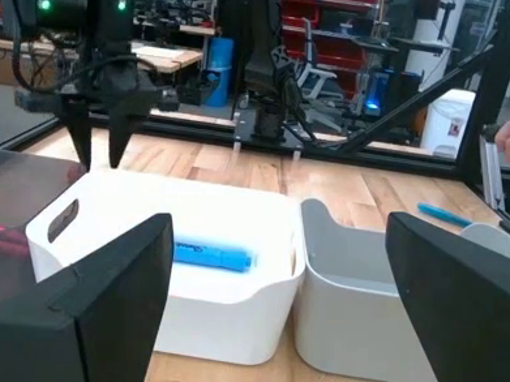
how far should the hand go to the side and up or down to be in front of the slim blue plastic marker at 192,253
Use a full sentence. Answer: You point straight at the slim blue plastic marker at 192,253 after moving 6cm left and 16cm down.
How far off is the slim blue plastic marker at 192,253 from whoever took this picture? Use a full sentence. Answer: From where the picture was taken, the slim blue plastic marker at 192,253 is about 40cm away.
